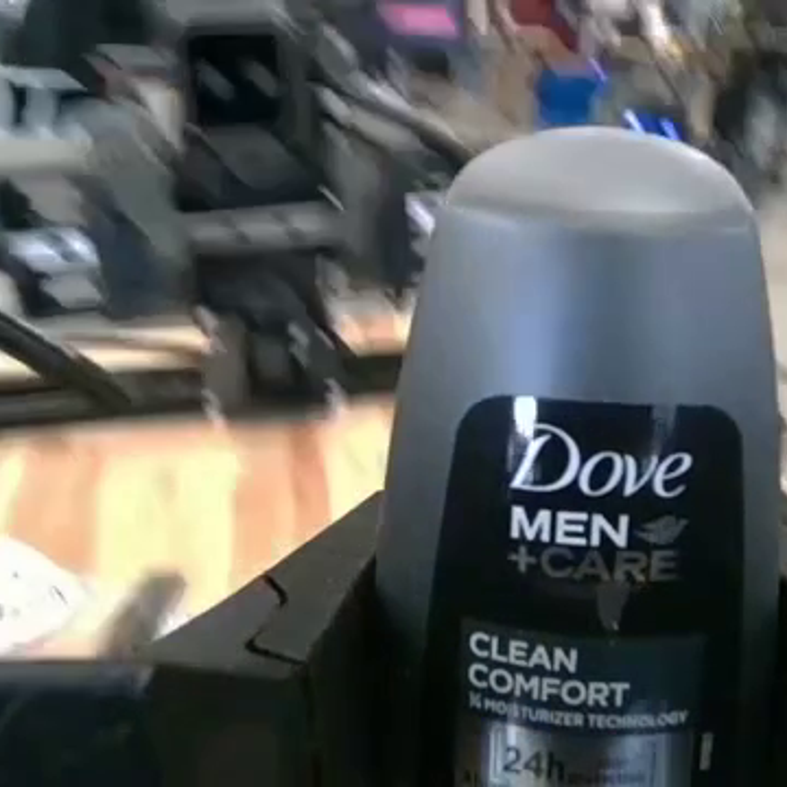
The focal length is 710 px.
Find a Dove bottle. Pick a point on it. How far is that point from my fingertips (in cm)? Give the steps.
Where the fingertips would meet: at (549, 516), depth ≈ 10.9 cm
Dove bottle: at (576, 578), depth ≈ 6.9 cm
Ahead = object depth - fingertip depth = 6.9 - 10.9 = -4.0 cm
Right of the fingertips ≈ -0.1 cm
Down from the fingertips ≈ -0.1 cm
Distance = sqrt(ahead^2 + right^2 + down^2) = sqrt((-4.0)^2 + (-0.1)^2 + (-0.1)^2) = 4.0 cm
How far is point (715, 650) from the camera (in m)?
0.070
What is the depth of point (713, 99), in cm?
481.4
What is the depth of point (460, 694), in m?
0.072
